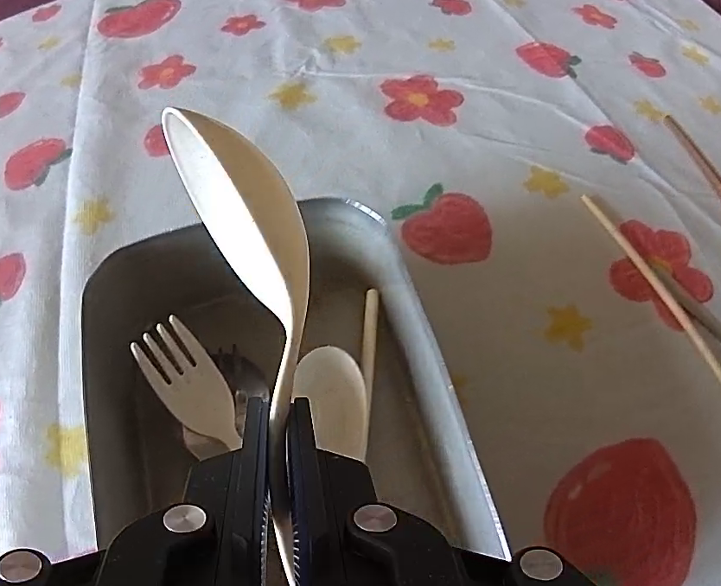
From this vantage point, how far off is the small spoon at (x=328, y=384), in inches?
8.2 inches
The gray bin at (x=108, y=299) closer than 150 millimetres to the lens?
Nope
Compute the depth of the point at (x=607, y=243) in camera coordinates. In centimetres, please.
27.4 centimetres
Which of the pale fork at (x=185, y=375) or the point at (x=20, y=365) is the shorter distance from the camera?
The pale fork at (x=185, y=375)
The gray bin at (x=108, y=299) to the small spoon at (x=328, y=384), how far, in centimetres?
9.5 centimetres
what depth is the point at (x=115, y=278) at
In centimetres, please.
19.7 centimetres
